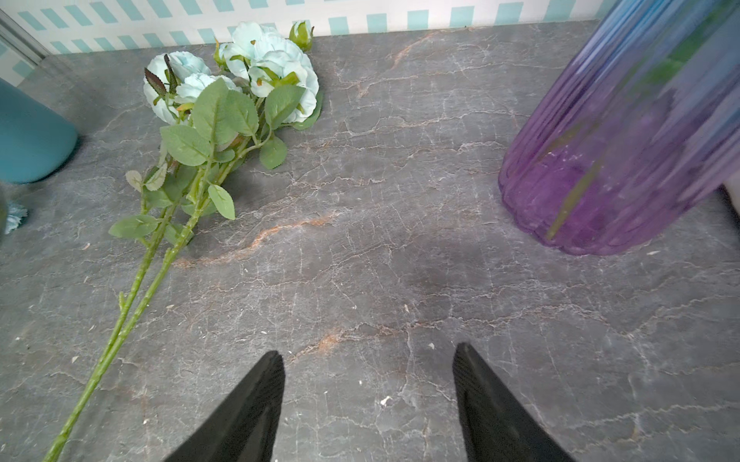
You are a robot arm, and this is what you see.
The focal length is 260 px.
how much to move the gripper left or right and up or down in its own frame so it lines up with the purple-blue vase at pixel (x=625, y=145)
Move 13.8cm right and 6.1cm up.
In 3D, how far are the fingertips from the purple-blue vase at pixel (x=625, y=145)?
I estimate 17.0cm.
